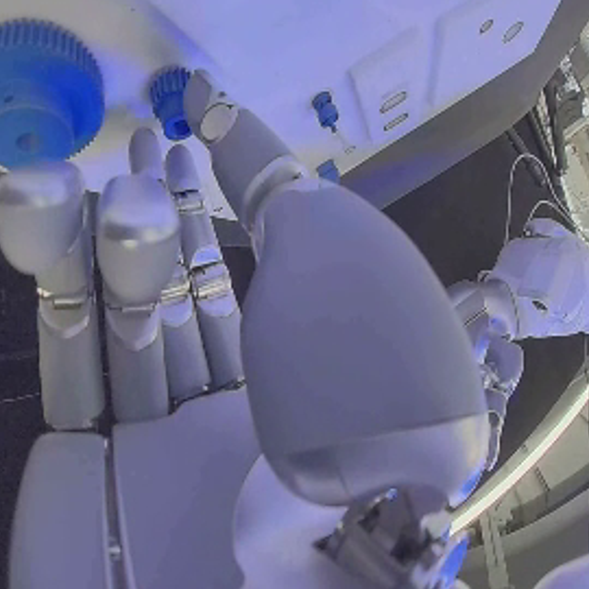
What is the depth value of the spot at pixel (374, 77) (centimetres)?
16.1
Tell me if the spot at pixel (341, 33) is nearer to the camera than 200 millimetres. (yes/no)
yes
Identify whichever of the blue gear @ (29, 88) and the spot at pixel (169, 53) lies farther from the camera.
spot at pixel (169, 53)
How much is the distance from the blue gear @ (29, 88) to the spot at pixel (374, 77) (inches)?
7.2
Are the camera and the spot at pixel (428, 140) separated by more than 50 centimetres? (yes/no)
no
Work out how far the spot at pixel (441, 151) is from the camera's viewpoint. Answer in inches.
17.4
